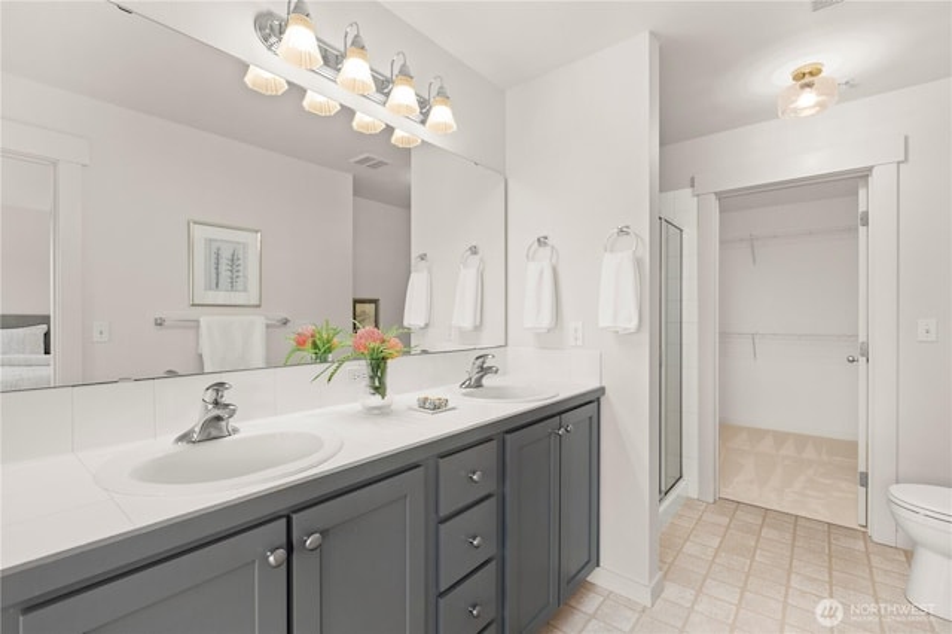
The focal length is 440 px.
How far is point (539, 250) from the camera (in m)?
2.279
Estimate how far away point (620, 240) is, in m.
2.018
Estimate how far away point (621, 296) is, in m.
1.954
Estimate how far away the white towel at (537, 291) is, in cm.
220.9
